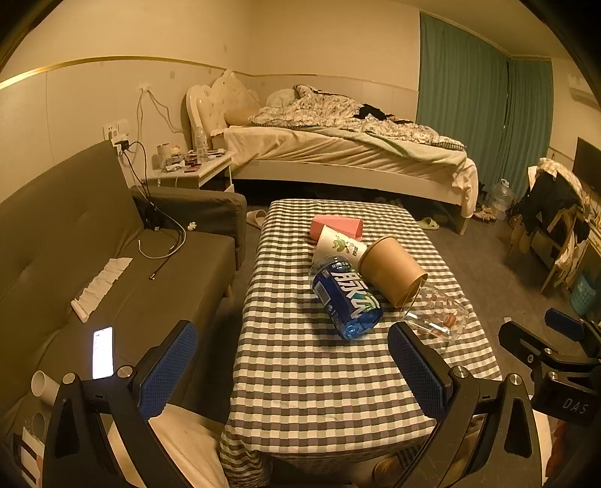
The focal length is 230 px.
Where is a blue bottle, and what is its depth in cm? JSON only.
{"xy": [353, 311], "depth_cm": 25.6}
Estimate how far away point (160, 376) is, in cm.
7.0
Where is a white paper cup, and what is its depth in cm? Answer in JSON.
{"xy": [332, 243], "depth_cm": 36.5}
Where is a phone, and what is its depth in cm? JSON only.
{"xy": [103, 338], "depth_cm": 44.1}
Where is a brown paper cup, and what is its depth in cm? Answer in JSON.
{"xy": [385, 265], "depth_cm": 31.7}
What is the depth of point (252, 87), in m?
2.204
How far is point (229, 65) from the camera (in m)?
1.603
